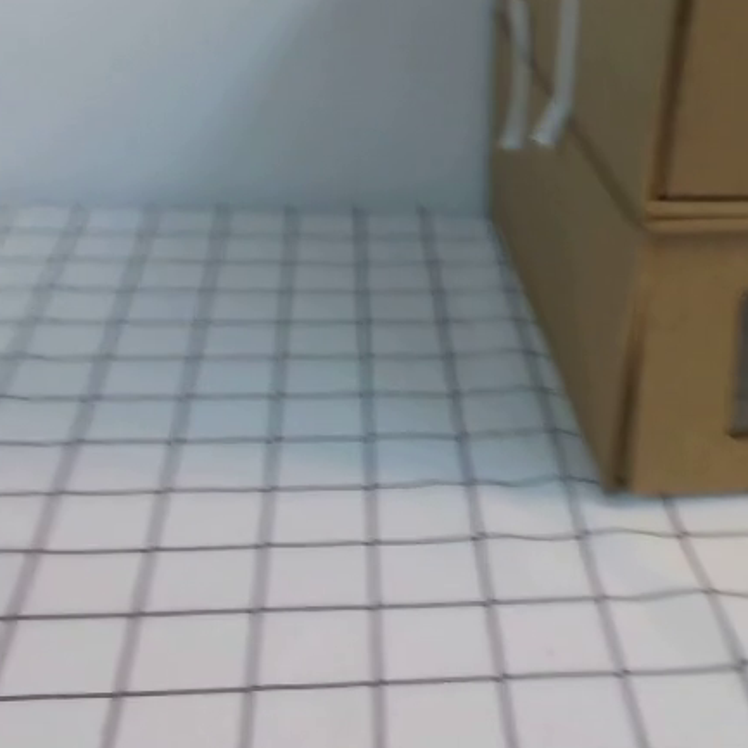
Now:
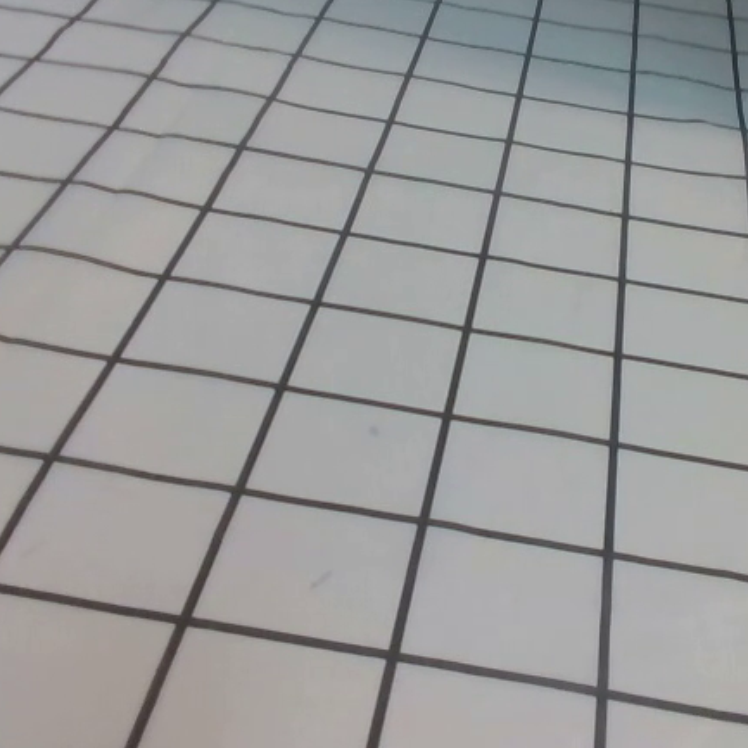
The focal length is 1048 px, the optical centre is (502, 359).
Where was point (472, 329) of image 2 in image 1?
out of view
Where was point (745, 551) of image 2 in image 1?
out of view
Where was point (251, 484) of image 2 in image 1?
out of view
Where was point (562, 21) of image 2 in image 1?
[303, 393]
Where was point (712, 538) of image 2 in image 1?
out of view
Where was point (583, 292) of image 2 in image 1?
[343, 707]
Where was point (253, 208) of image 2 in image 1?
[25, 689]
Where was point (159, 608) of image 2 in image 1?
out of view
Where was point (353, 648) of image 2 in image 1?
out of view
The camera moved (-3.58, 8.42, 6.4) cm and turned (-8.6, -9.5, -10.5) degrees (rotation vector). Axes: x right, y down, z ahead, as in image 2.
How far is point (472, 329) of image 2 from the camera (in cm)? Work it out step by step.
Same point in image 1: out of view, so can't triangulate
Depth by eye ≈ 32.5 cm
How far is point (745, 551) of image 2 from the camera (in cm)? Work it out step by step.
Same point in image 1: out of view, so can't triangulate
Depth by eye ≈ 27.0 cm
